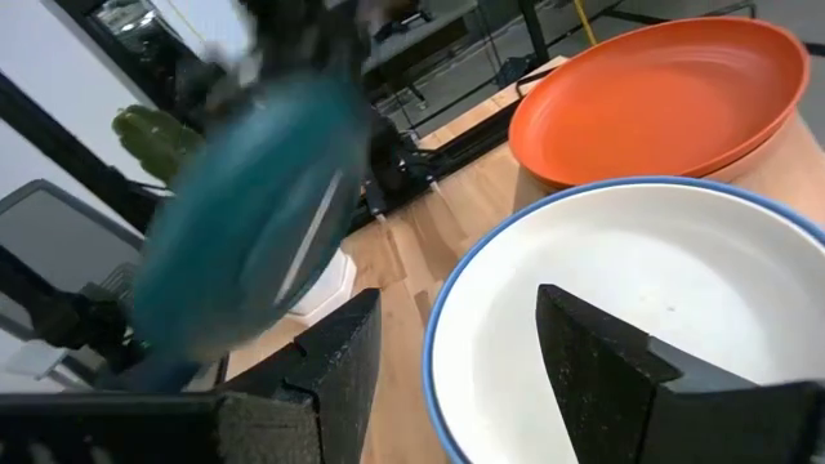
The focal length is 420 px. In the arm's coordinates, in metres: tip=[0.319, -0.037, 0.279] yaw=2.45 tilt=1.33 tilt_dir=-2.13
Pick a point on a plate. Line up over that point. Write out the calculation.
Plate: pixel (516, 329)
Where the gripper would land: below the image
Gap right in the image: about -0.013 m
Gap up in the image: about 0.092 m
Image right, in the arm's axes = (cos(yaw), sin(yaw)) = (cos(2.45), sin(2.45)) = (-0.770, 0.638)
Image up, in the arm's axes = (-sin(yaw), cos(yaw)) = (-0.638, -0.770)
Move = gap right * image right + gap up * image up = -0.013 * (-0.770, 0.638) + 0.092 * (-0.638, -0.770) = (-0.049, -0.079) m
New position = tip + move = (0.319, -0.037) + (-0.049, -0.079) = (0.270, -0.116) m
Length of the move = sqrt((-0.049)^2 + (-0.079)^2) = 0.093 m
Lined up to begin with (within 0.02 m)? 0.093 >= 0.02, so no
